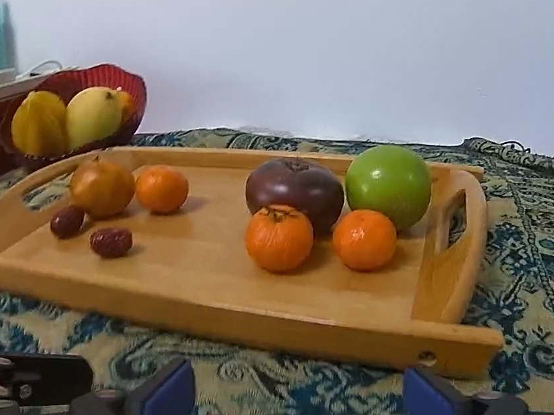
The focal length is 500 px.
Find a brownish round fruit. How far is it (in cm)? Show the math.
Position in the image: (102, 186)
Endpoints: (84, 213), (118, 162)
Size in pixels = √((118 - 84)² + (213 - 162)²) = 61 px
True size ≈ 4.7 cm
Distance from the camera = focal length × true size / size in pixels = 500 × 4.7 / 61 = 38.5 cm
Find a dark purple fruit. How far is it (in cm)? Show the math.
Position in the image: (293, 185)
Endpoints: (248, 175), (342, 208)
Size in pixels = √((342 - 248)² + (208 - 175)²) = 100 px
True size ≈ 6.6 cm
Distance from the camera = focal length × true size / size in pixels = 500 × 6.6 / 100 = 33.0 cm
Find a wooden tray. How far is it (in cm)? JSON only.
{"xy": [346, 317], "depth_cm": 21.8}
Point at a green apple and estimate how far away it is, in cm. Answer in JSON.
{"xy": [386, 185], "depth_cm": 30.6}
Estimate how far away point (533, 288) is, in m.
0.28
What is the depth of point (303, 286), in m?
0.28
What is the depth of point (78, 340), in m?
0.25
